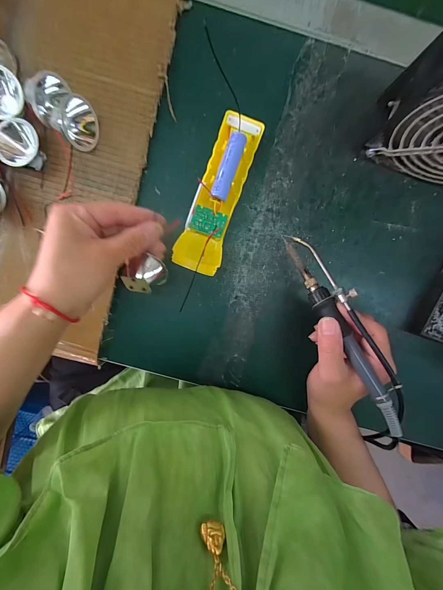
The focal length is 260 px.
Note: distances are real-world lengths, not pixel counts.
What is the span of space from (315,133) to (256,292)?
186 mm

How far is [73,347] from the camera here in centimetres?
29.4

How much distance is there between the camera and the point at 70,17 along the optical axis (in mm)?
276

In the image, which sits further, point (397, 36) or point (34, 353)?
point (397, 36)

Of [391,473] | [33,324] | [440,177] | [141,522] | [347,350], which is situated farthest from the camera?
[391,473]

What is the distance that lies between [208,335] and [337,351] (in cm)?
14.3

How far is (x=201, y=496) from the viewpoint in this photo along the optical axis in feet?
0.58

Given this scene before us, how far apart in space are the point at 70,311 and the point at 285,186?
26.1 cm

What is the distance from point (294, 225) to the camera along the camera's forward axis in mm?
315

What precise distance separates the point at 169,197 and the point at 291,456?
293mm

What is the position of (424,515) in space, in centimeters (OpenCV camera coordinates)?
(87.6, 97.2, 111.3)

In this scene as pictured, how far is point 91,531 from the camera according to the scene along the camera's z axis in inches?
4.87

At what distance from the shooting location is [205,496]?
0.18 m

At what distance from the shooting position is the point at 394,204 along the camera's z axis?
0.32 m

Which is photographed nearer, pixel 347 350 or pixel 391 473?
pixel 347 350

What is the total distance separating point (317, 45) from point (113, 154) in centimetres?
24.6

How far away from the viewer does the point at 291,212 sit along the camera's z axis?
31.4cm

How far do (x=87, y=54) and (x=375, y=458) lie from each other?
163.2 cm

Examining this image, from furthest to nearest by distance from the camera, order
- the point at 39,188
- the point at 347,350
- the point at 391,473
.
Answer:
1. the point at 391,473
2. the point at 39,188
3. the point at 347,350

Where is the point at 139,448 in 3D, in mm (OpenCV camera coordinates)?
(-63, 119, 182)

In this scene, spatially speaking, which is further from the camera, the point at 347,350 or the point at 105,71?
the point at 105,71

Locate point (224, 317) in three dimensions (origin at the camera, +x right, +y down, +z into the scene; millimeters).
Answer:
(2, 30, 315)

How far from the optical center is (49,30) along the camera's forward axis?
276mm
